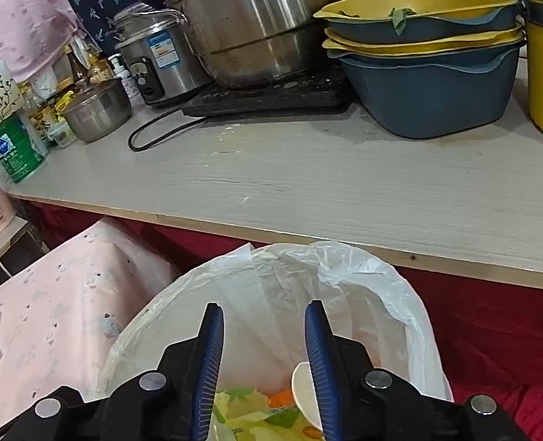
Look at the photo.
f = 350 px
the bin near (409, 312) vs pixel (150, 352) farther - pixel (150, 352)
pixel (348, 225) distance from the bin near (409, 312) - 9.8 cm
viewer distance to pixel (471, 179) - 27.2 cm
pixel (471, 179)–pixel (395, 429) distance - 27.1 cm
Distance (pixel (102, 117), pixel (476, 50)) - 79.4 cm
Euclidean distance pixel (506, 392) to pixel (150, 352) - 56.8 cm
